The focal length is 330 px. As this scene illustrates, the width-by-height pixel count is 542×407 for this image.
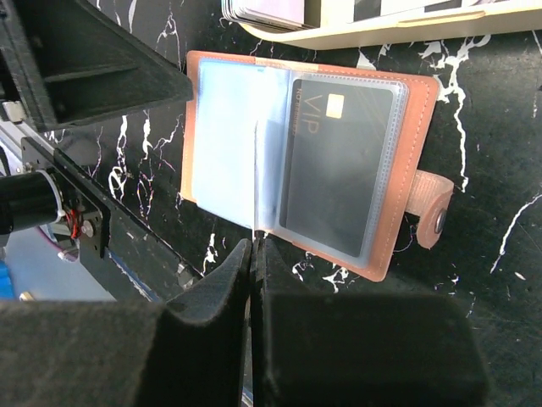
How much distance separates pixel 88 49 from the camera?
16.5 centimetres

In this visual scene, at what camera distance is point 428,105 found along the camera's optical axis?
145 mm

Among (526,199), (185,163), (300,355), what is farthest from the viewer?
(185,163)

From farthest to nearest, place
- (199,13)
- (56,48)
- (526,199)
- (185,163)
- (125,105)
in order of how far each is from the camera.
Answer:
1. (185,163)
2. (199,13)
3. (125,105)
4. (56,48)
5. (526,199)

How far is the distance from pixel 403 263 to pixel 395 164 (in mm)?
53

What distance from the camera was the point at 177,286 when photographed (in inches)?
12.13

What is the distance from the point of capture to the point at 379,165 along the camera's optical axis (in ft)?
0.517

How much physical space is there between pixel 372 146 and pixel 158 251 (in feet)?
0.754

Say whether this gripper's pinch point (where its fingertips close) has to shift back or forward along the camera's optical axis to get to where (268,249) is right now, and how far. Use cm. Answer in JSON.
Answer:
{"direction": "back", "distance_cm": 2.4}

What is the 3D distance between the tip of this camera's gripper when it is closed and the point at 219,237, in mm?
108

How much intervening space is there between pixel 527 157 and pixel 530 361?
92 millimetres

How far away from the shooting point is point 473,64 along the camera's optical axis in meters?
0.135

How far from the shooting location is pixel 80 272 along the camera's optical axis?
439 millimetres

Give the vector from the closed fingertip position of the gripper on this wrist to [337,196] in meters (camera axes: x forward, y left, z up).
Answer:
(0.025, -0.043, 0.022)

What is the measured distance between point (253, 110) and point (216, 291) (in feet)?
0.433

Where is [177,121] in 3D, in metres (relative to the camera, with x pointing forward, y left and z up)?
(0.250, 0.071, 0.064)

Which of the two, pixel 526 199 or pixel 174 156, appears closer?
pixel 526 199

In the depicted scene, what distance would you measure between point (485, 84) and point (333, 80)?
6.6cm

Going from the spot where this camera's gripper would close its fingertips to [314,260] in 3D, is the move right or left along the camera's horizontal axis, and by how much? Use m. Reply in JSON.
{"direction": "right", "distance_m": 0.035}

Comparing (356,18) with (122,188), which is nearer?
(356,18)

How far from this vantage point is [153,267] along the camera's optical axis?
1.067 ft

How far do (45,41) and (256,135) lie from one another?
11.1 centimetres

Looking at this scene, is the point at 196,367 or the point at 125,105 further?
the point at 125,105

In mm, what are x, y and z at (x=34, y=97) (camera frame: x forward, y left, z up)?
(153, 110, 51)

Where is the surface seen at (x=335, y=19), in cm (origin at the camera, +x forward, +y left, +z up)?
(15.0, -2.9, 8.4)

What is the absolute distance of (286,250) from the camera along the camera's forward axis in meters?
0.217

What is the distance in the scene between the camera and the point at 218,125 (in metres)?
0.211
